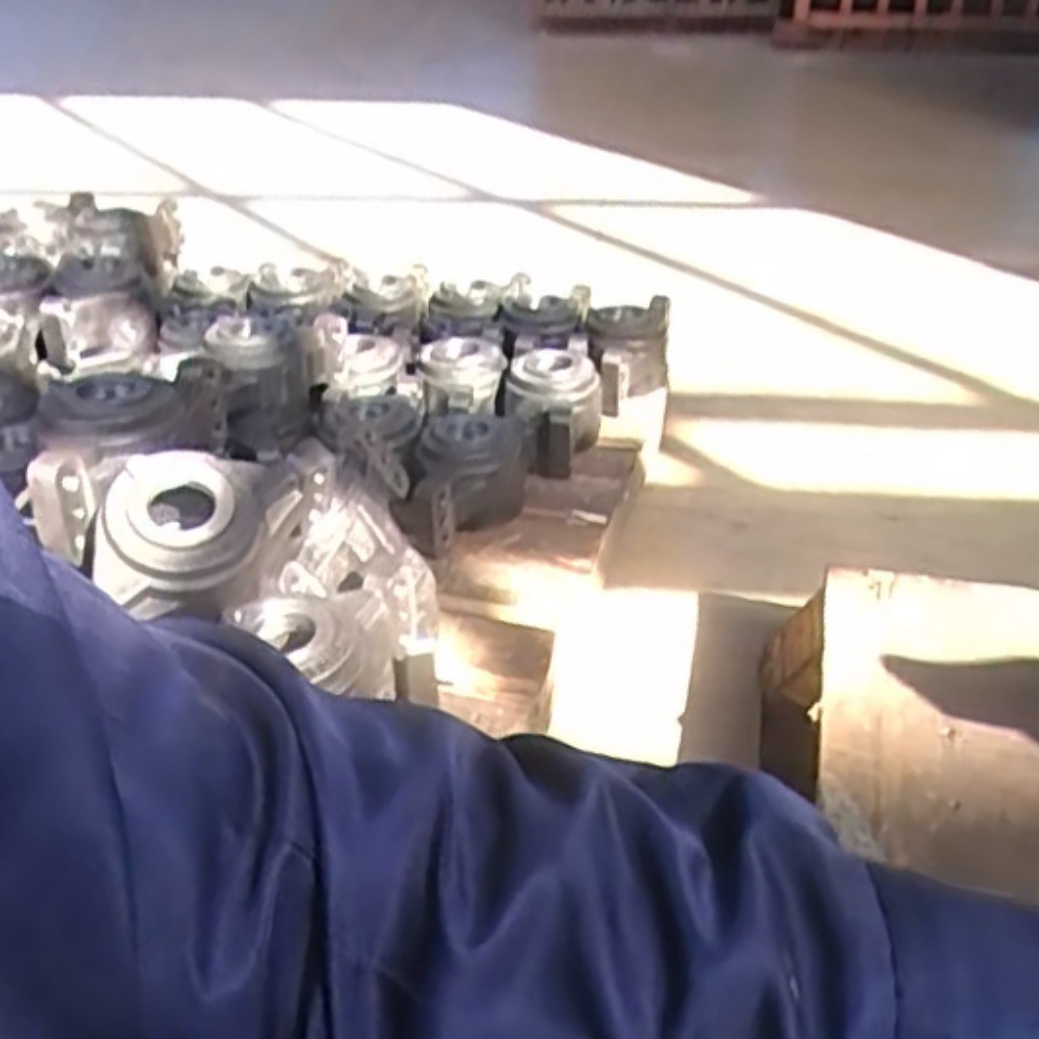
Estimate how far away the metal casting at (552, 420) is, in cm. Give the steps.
Edge pixels: (553, 348), (553, 478)
Actual size ≈ 14.9 cm
Size in the image = 478 − 348 = 130 px
Focal length ≈ 1100 px
Depth = focal length × actual size / size in the image = 1100 × 14.9 / 130 = 126.1 cm
